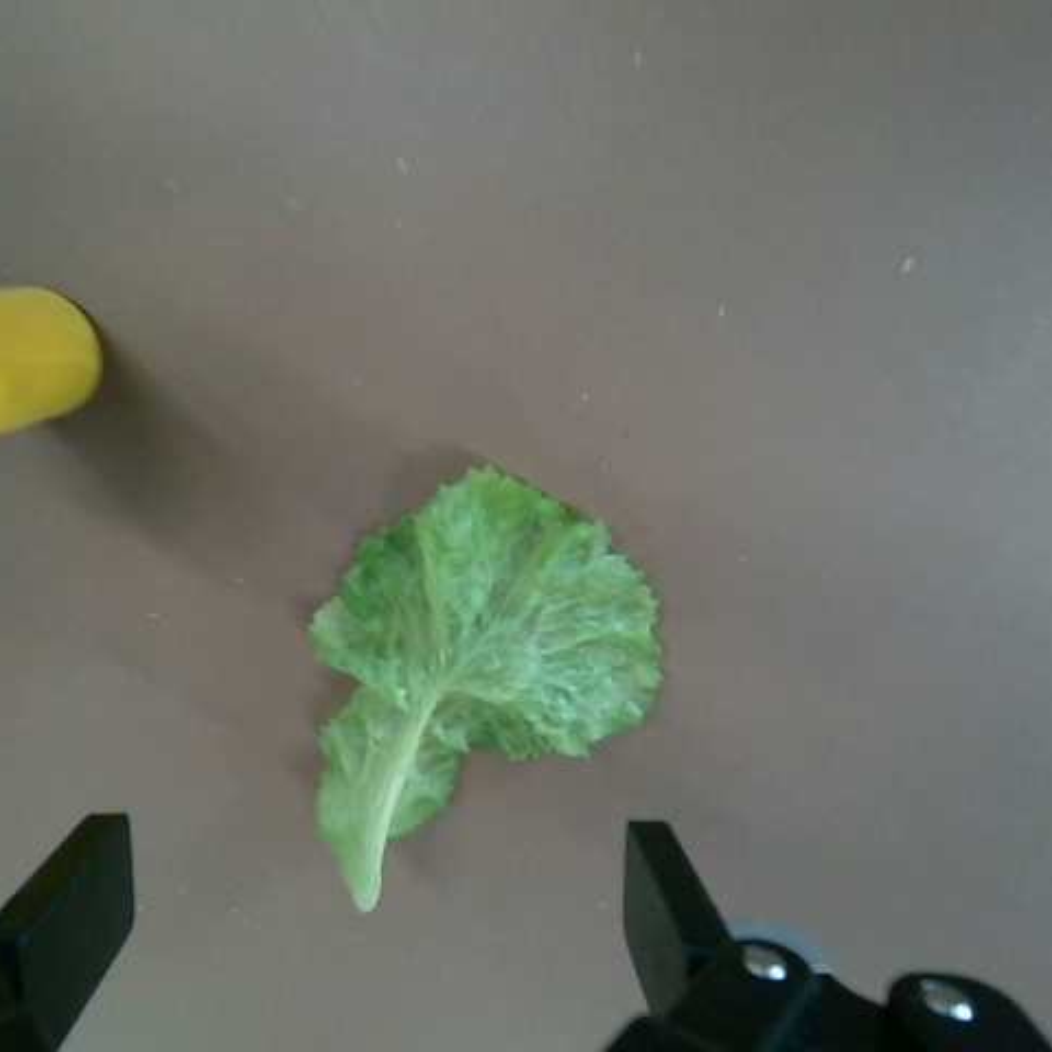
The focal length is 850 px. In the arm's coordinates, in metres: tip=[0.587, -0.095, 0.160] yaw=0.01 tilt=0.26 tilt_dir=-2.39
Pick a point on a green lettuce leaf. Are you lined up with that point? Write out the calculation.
Green lettuce leaf: pixel (487, 623)
Spot straight below the gripper: (482, 588)
Error right in the picture ~ 0.002 m
Error up in the picture ~ -0.013 m
Picture right, in the arm's axes = (cos(yaw), sin(yaw)) = (cos(0.01), sin(0.01)) = (1.000, 0.010)
Picture up, in the arm's axes = (-sin(yaw), cos(yaw)) = (-0.010, 1.000)
Move = error right * picture right + error up * picture up = 0.002 * (1.000, 0.010) + (-0.013) * (-0.010, 1.000) = (0.002, -0.013) m
New position = tip + move = (0.587, -0.095) + (0.002, -0.013) = (0.589, -0.108) m
Length of the move = sqrt(0.002**2 + (-0.013)**2) = 0.013 m
Lined up (within 0.02 m)? 0.013 < 0.02, so yes
